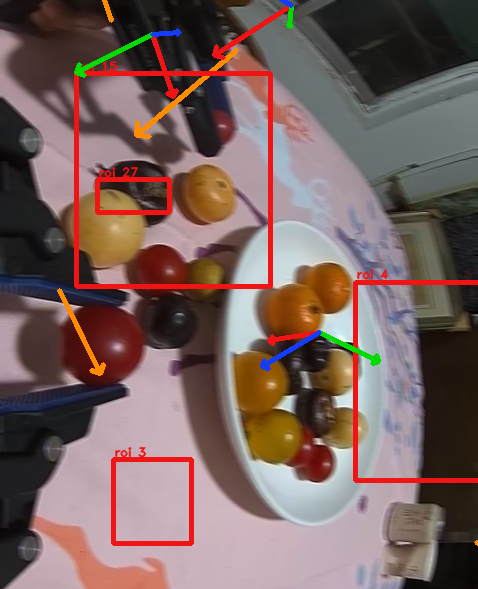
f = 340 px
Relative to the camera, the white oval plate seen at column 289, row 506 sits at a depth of 0.200 m.
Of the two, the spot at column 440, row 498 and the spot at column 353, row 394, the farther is the spot at column 440, row 498.
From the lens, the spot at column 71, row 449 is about 0.134 m away.
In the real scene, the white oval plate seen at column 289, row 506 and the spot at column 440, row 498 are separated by 1.236 m, point to point.
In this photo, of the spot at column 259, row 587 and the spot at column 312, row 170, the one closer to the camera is the spot at column 259, row 587.
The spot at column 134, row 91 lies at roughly 0.233 m from the camera.
